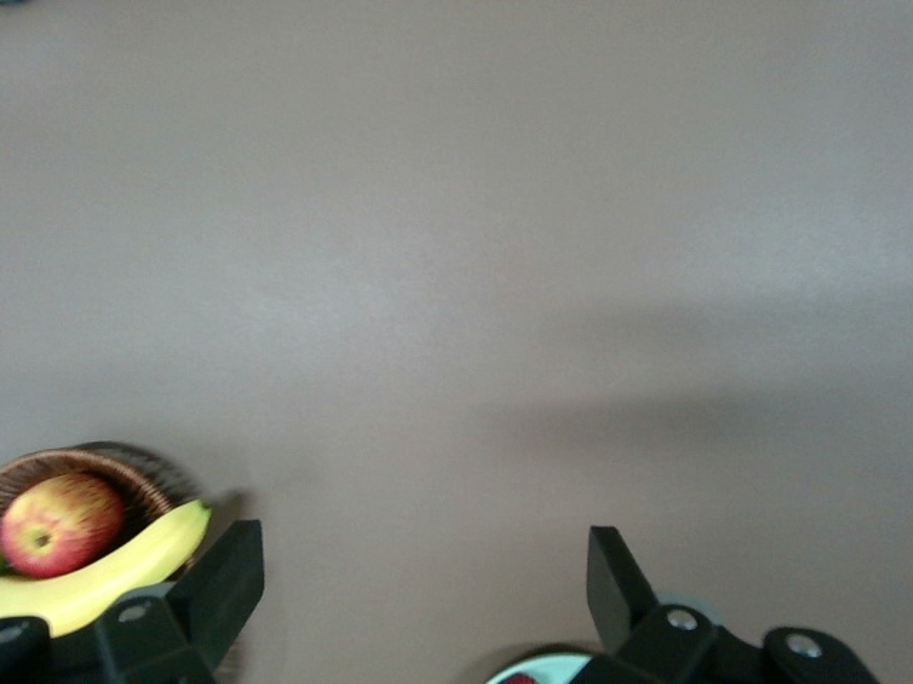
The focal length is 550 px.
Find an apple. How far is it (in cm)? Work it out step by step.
Position in the image: (56, 520)
Edges: (35, 486), (86, 563)
Apparent size = √((86 - 35)² + (563 - 486)²) = 92 px
True size ≈ 6.8 cm
Distance = focal length · true size / apparent size = 550 · 6.8 / 92 = 40.7 cm
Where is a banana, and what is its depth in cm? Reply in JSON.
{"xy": [120, 569], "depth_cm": 39.1}
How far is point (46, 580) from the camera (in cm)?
39.8
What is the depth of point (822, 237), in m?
0.409
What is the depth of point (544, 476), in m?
0.439
